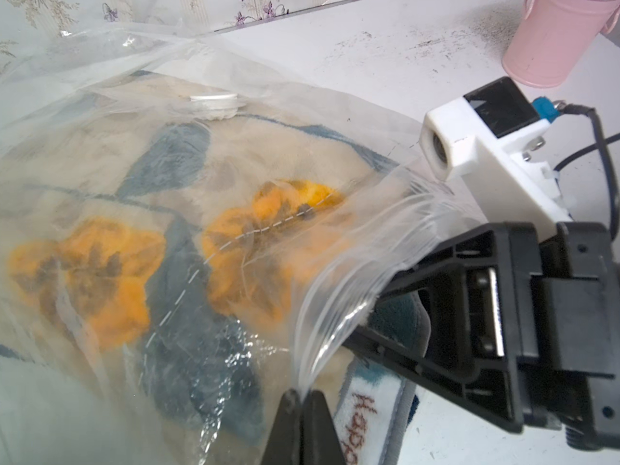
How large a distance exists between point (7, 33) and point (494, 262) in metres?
0.683

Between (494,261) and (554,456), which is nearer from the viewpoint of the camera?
(494,261)

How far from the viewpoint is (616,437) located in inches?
4.05

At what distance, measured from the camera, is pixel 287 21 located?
550 millimetres

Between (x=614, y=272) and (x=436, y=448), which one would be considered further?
(x=436, y=448)

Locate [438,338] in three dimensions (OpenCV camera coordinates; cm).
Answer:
(6.2, 4.7, 15.8)

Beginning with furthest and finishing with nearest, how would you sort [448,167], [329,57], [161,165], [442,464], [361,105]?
[329,57] > [361,105] > [161,165] > [442,464] > [448,167]

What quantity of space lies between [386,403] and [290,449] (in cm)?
14.1

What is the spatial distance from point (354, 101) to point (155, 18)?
1.177ft

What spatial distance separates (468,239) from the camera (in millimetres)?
153

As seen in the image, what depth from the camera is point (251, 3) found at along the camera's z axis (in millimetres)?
554

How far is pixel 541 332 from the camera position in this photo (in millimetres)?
127

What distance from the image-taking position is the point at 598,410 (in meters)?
0.106

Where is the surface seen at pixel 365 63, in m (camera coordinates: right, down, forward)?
(0.086, -0.244, 0.493)

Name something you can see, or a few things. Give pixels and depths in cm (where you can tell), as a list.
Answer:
- pink cup [559, 38]: 41.2 cm
- blanket [87, 268]
- valve cap [213, 100]

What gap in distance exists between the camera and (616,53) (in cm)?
50.1

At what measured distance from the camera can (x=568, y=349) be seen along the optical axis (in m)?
0.117
